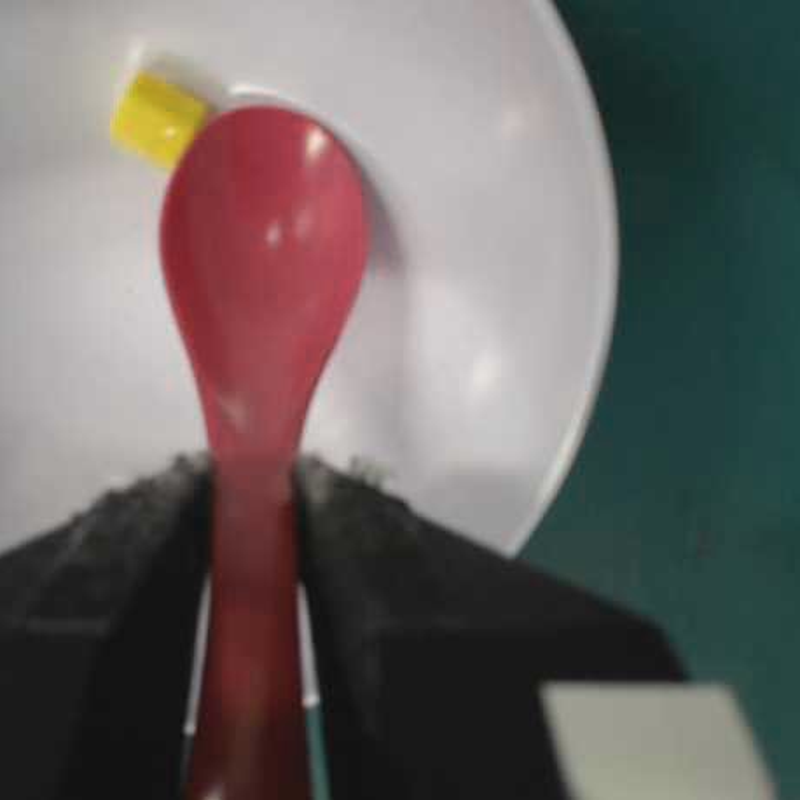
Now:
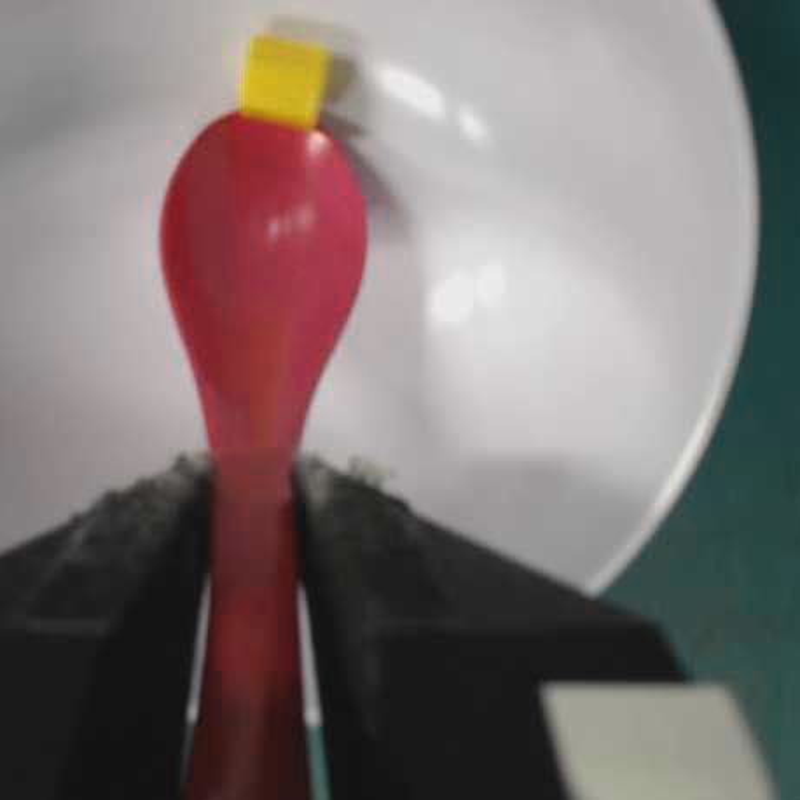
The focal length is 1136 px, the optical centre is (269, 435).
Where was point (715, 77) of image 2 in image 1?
[574, 94]
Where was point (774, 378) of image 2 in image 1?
[664, 400]
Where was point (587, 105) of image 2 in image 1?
[466, 129]
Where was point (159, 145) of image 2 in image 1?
[59, 171]
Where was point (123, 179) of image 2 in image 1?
[23, 204]
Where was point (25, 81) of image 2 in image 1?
out of view
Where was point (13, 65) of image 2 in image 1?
out of view
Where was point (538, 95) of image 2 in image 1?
[421, 120]
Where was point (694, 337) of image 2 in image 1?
[565, 346]
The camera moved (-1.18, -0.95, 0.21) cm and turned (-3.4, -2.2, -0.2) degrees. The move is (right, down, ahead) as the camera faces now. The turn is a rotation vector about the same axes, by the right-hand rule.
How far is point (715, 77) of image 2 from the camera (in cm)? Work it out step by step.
Match in image 1: (574, 94)
Lens distortion: small
Without the rotation = (574, 94) rotated by (3.4, 2.2, 0.2) degrees = (629, 16)
Shift in x = 629 - 715 = -86 px
Pixels from centre = 629 - 269 = 360 px
Depth = (focal length × move right - pixels from centre × move ahead) / shift = (1136 × (-1.18) - 360 × 0.21) / (-86) = (-1340.48 - 75.6) / (-86) = -1416.08 / (-86) = 16.5 cm
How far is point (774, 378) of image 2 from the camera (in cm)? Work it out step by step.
Match in image 1: (664, 400)
Lens distortion: small
Without the rotation = (664, 400) rotated by (3.4, 2.2, 0.2) degrees = (715, 333)
Shift in x = 715 - 774 = -59 px
Pixels from centre = 715 - 269 = 446 px
Depth = (focal length × move right - pixels from centre × move ahead) / shift = (1136 × (-1.18) - 446 × 0.21) / (-59) = (-1340.48 - 93.66) / (-59) = -1434.14 / (-59) = 24.3 cm
